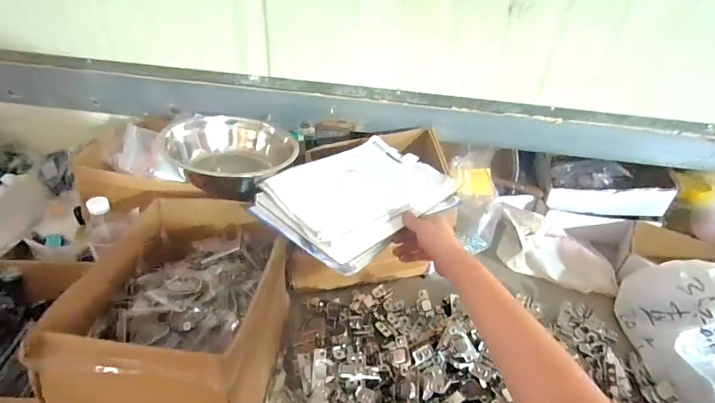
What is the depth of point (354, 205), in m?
0.673
